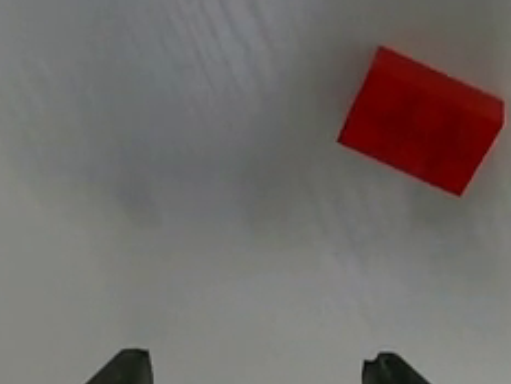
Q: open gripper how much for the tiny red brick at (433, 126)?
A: Approx. 24mm.
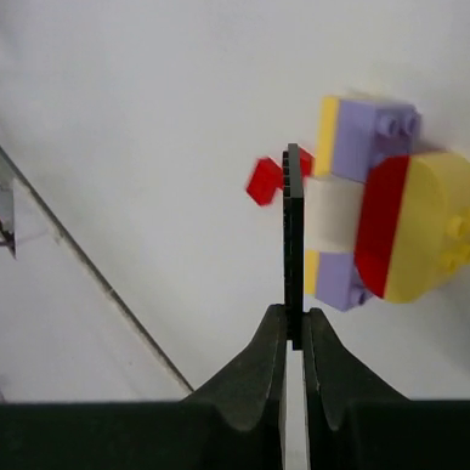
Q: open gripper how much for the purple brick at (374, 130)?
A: Approx. 35mm.
